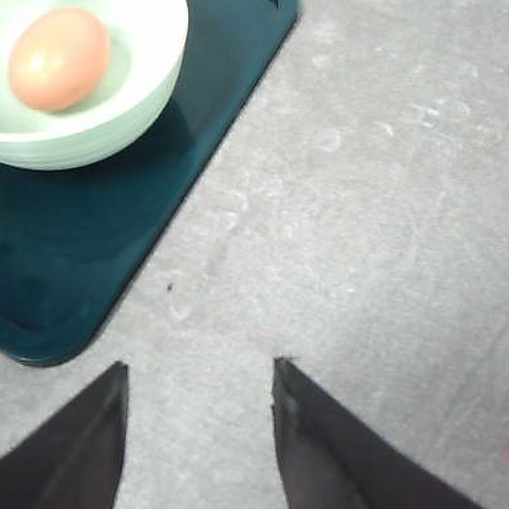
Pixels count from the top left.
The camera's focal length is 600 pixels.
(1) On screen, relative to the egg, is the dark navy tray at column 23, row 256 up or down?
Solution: down
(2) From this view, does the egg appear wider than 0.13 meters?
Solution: no
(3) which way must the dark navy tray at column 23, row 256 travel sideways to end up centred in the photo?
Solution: right
